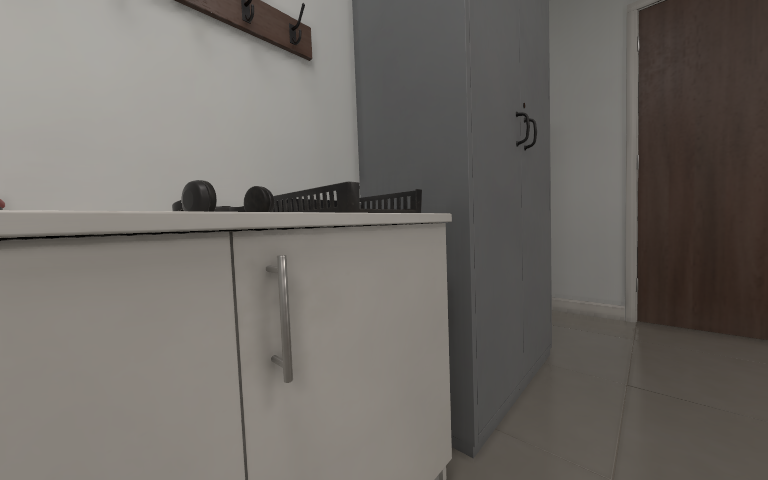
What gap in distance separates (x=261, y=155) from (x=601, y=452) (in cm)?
133.9

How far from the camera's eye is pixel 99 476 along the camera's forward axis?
0.285 metres

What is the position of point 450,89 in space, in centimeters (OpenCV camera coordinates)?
(19.2, -43.4, 84.8)

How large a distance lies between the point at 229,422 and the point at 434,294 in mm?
484

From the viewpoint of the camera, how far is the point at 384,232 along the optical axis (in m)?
0.586

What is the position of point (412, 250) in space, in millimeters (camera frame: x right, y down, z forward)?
(64, 23, 655)

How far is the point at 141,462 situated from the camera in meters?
0.309

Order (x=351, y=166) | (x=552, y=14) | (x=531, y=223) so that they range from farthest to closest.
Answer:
1. (x=552, y=14)
2. (x=531, y=223)
3. (x=351, y=166)

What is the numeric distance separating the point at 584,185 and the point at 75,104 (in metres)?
2.542

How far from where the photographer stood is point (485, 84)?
0.904 meters

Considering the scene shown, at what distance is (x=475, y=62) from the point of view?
2.798 feet

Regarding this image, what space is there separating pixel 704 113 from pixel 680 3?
2.201ft

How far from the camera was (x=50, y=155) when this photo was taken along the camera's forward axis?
21.66 inches

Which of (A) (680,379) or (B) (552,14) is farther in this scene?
(B) (552,14)

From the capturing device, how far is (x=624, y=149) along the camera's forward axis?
1.937m

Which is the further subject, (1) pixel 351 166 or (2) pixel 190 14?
(1) pixel 351 166

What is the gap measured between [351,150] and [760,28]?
2.277m

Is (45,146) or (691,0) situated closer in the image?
(45,146)

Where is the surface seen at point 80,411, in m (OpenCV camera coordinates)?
(-0.285, 0.161, 0.276)

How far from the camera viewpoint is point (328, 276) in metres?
0.486

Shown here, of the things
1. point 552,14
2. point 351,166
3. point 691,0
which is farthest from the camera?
point 552,14

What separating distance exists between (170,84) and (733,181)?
2.620 metres

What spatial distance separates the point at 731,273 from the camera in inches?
65.35
